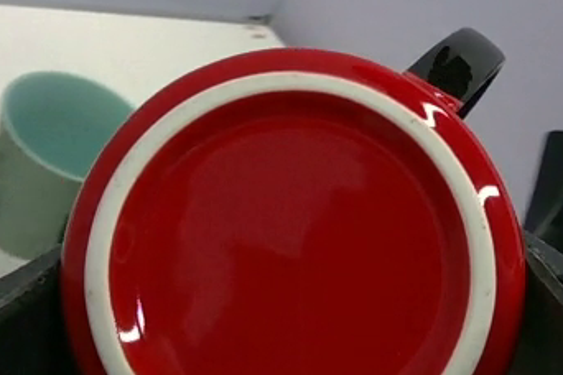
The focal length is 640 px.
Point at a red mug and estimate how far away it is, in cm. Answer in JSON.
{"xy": [292, 257], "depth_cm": 11.2}
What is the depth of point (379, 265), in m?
0.112
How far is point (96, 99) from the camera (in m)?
0.478
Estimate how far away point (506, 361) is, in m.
0.111
